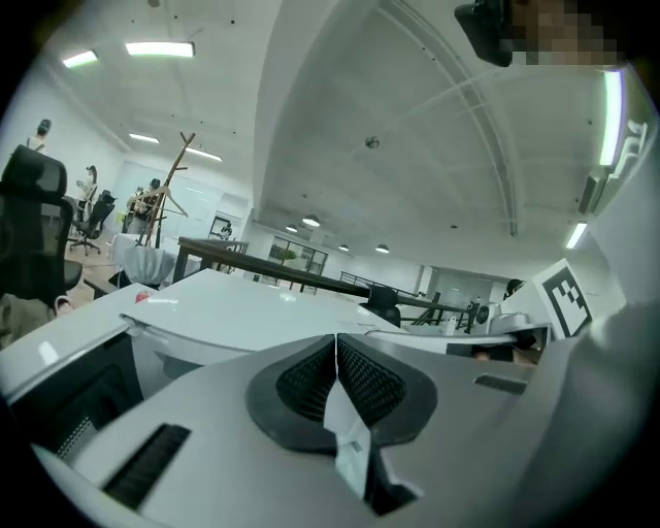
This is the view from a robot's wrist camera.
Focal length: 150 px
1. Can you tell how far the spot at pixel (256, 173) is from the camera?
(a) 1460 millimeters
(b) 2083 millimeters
(b)
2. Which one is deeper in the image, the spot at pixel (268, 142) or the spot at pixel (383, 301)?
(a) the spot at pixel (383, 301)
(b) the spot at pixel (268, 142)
(b)
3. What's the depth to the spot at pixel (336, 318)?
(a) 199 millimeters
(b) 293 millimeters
(b)
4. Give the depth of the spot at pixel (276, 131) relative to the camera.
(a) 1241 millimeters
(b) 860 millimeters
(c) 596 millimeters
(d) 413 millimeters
(a)
